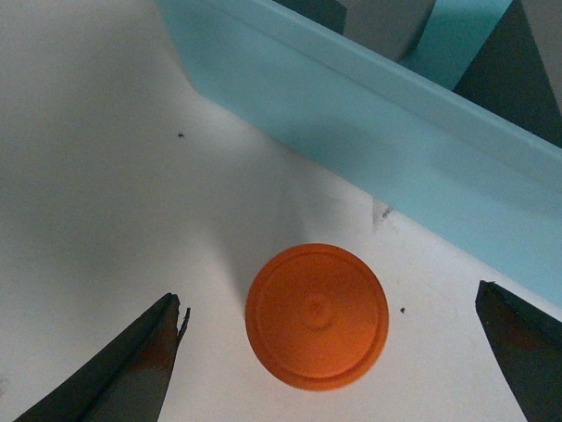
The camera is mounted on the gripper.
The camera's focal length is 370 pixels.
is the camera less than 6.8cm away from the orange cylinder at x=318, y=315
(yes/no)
no
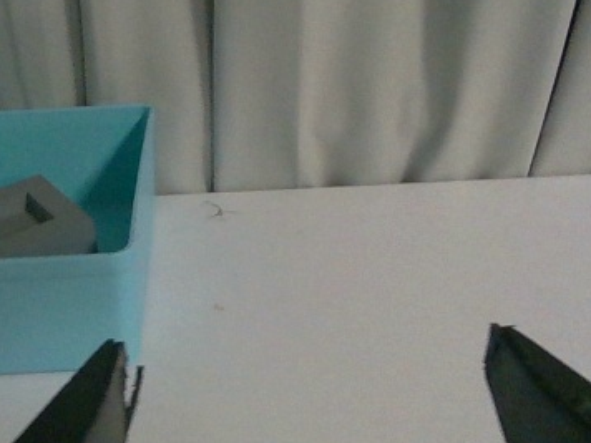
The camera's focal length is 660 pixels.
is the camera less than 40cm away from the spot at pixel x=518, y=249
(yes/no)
no
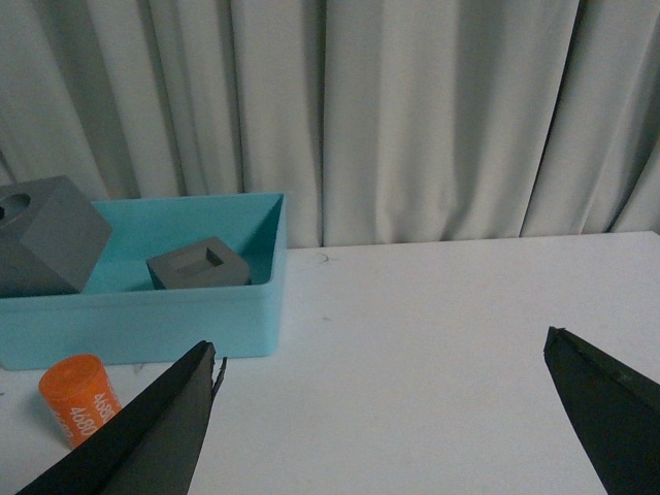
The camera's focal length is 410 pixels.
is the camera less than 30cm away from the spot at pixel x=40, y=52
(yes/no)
no
